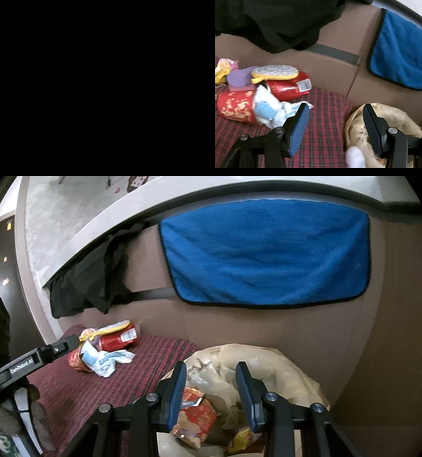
does the red paper cup at (235, 107) exceed 14 inches in distance from the camera -> No.
Using depth, how far is the red can at (288, 86) from the red paper cup at (235, 107) (inches)? -> About 4.7 inches.
For my depth test, please say which of the white tissue at (355, 161) and the yellow-silver wrapper at (274, 73) is the farther object. -> The yellow-silver wrapper.
is the spot at (337, 60) nearer to camera compared to the spot at (287, 21) -> No.
I want the one farther from the camera, the black cloth at (260, 11) or the spot at (388, 46). -> The spot at (388, 46).
How far off is the red can at (288, 86) from whoever took this picture (inches)? -> About 10.1 inches.
what depth is the spot at (236, 25) at
(Unit: inches) -> About 9.3 inches.
I'd like the distance from the camera to the spot at (255, 59). (Unit: inches) -> About 12.6 inches.
